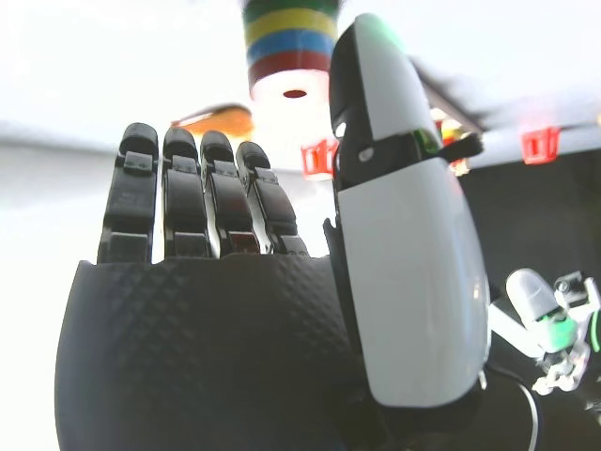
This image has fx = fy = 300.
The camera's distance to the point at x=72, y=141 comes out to 10.4 inches.
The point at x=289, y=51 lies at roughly 4.6 inches from the camera.
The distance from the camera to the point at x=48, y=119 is 8.5 inches.
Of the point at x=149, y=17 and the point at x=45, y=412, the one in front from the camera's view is the point at x=149, y=17.
